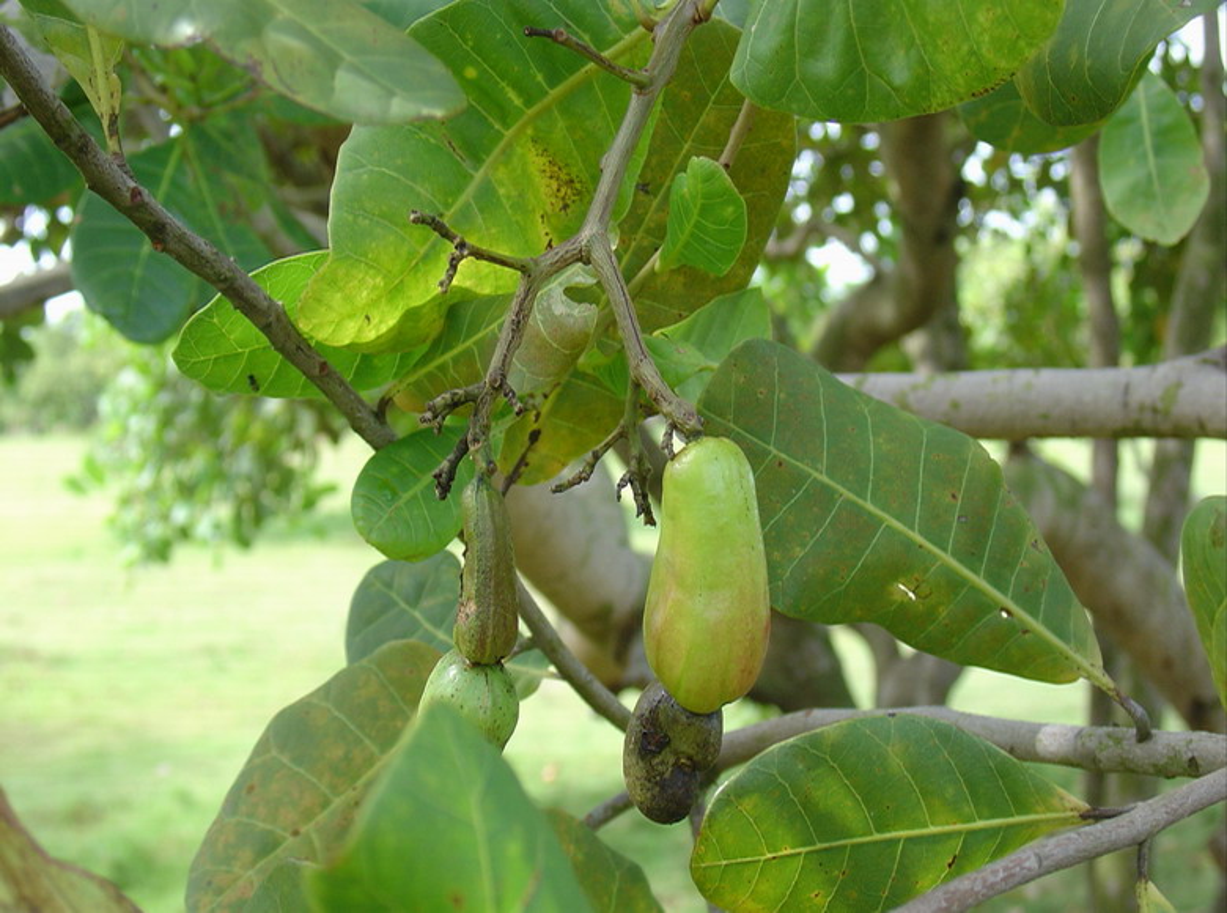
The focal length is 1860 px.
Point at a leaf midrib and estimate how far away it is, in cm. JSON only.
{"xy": [895, 836], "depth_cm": 51.7}
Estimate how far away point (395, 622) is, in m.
0.686
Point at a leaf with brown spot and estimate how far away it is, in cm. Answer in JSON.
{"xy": [307, 783], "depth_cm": 57.2}
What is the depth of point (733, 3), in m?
0.547
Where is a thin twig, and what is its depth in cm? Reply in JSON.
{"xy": [570, 663], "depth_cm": 57.0}
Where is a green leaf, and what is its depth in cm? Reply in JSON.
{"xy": [895, 523], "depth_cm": 54.1}
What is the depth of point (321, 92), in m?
0.396
